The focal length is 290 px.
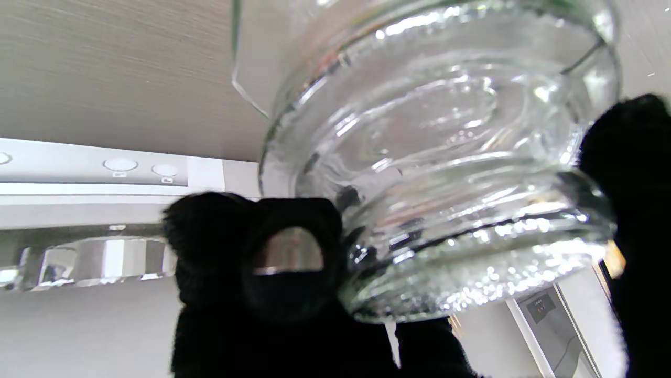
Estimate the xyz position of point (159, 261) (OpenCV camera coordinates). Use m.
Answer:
(-0.176, 0.072, 0.273)

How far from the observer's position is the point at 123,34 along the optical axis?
0.634ft

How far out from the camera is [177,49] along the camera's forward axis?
21.1 cm

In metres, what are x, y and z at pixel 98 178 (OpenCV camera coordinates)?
(-0.254, -0.008, 0.296)

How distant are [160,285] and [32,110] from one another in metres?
0.19

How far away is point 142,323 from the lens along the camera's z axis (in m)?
0.26

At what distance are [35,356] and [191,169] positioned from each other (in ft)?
0.70

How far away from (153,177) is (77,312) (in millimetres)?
146

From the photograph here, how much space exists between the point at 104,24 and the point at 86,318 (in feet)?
0.77

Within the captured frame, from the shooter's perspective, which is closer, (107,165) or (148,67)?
(148,67)

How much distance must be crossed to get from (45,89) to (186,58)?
11.8 cm

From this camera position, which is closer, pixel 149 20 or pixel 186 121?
pixel 149 20

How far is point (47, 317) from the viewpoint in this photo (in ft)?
0.75

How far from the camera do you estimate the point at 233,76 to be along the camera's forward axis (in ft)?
0.81

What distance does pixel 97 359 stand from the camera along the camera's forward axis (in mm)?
235

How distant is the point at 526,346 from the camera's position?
0.53m

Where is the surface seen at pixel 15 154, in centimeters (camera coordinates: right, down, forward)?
(-31.3, -3.1, 26.8)

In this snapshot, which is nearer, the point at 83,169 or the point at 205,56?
the point at 205,56

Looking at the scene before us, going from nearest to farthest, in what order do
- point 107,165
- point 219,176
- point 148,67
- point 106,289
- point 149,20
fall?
point 149,20 < point 148,67 < point 106,289 < point 107,165 < point 219,176

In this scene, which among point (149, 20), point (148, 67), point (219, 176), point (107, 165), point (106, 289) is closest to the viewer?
point (149, 20)

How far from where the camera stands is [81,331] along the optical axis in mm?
237

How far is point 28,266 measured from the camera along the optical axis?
229mm

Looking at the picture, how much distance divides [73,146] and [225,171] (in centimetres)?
15.5
